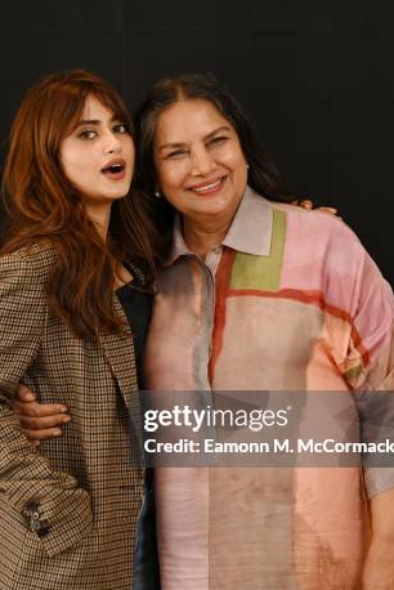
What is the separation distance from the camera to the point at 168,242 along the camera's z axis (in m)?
1.96

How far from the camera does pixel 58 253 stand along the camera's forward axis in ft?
5.63

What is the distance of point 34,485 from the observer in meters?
1.64

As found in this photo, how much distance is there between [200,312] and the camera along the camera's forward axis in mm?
1879

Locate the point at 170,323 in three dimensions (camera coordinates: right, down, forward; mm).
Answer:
(-50, 54, 1885)

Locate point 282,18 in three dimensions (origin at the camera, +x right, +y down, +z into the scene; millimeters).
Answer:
(178, -576, 2093)

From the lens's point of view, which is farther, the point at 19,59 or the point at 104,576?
the point at 19,59

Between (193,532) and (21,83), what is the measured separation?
3.31ft

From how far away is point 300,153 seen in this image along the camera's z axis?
213cm

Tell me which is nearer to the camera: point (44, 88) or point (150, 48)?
point (44, 88)

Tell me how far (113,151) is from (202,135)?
0.55ft

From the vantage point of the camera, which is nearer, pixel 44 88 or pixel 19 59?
pixel 44 88

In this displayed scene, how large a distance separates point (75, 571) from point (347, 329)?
0.64 meters

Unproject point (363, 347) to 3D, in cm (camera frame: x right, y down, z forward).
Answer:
(31, 10, 184)

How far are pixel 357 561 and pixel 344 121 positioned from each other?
893mm

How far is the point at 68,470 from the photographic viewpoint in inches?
69.9

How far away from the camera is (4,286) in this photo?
1.67m

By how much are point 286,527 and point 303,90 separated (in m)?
0.90

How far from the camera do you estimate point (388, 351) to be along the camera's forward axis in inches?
72.3

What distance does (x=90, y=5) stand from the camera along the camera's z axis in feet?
6.92

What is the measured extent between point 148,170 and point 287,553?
30.4 inches
